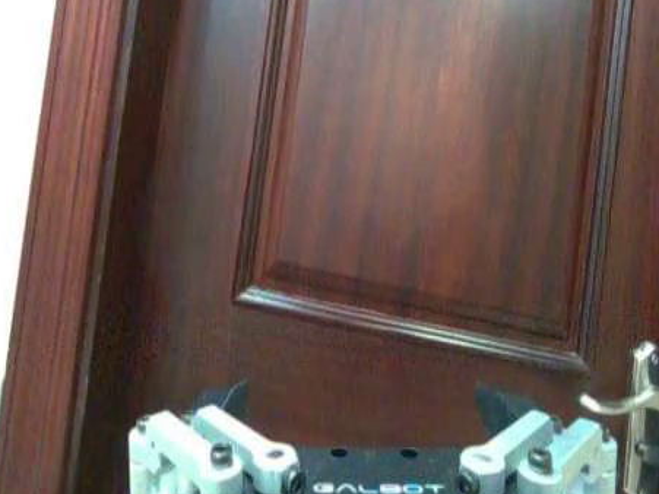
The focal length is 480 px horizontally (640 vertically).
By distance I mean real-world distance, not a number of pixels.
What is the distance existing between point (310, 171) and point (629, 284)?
0.40m

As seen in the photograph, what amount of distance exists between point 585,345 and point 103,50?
1.943ft

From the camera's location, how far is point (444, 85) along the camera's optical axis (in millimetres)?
583

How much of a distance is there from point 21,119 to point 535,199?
0.58 metres

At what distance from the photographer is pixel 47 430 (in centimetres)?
46.9

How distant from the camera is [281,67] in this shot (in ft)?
1.92

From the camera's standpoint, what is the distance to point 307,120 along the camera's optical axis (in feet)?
1.91

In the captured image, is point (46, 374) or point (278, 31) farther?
point (278, 31)

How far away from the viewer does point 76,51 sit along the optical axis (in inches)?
18.88

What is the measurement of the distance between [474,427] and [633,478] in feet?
0.62

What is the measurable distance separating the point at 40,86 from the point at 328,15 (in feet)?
1.06

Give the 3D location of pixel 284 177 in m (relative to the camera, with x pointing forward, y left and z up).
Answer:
(0.581, 0.056, 0.063)

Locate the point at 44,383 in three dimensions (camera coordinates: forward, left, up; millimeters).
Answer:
(470, 278, -100)

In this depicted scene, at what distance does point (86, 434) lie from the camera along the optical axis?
1.621ft

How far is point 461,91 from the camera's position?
0.58 meters

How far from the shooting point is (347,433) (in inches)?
22.40

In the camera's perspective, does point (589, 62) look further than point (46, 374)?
Yes

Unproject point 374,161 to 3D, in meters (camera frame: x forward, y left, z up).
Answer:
(0.581, -0.055, 0.078)

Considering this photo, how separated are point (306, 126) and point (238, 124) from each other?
0.268ft

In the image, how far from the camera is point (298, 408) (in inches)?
22.45
